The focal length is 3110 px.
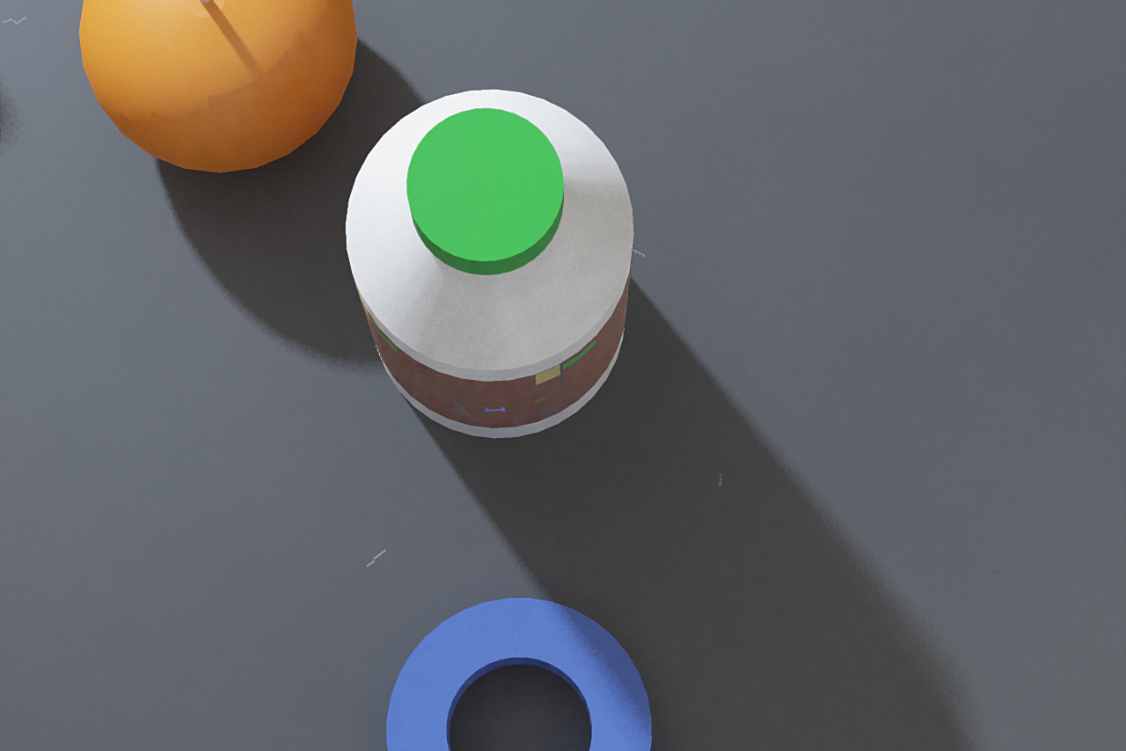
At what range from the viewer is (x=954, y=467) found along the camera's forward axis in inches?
27.90

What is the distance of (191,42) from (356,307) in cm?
8.0

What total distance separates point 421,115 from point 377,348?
0.082 meters

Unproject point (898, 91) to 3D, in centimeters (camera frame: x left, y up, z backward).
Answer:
(-7.8, 6.6, -72.4)

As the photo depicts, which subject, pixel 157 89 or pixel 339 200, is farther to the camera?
pixel 339 200

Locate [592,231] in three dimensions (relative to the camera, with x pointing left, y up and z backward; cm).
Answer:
(-0.6, 2.8, -61.5)

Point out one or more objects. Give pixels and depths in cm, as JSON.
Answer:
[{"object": "bottle", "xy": [493, 260], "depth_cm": 58.8}]

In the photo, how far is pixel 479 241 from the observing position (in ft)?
1.931

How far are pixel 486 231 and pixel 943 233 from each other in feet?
0.542

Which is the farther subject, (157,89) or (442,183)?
(157,89)

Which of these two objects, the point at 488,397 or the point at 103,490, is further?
the point at 103,490

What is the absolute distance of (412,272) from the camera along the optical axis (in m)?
0.611

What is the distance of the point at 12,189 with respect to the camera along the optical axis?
720mm

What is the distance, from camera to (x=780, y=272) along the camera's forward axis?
2.351ft

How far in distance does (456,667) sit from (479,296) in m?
0.109

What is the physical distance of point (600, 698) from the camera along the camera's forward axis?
68.1 centimetres

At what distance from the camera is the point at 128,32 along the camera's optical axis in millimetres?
672

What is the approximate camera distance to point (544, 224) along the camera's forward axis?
0.589 metres
